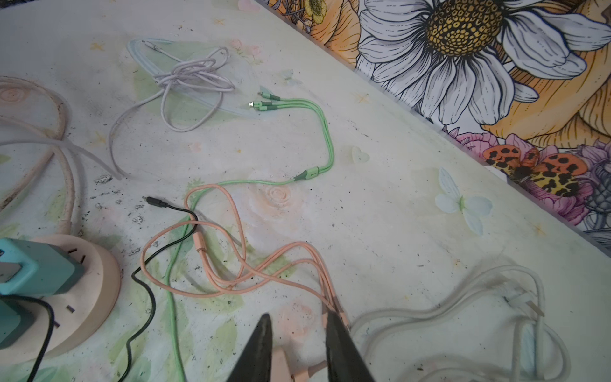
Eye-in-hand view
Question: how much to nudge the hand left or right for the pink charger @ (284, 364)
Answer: 1.3 centimeters to the left.

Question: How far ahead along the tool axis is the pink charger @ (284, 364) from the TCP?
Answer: Around 5.6 centimeters.

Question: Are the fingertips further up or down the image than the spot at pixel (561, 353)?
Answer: Up.

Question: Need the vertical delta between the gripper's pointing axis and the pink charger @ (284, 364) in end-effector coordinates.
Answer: 13.3 centimeters down.

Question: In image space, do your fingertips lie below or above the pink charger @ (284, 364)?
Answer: Above.

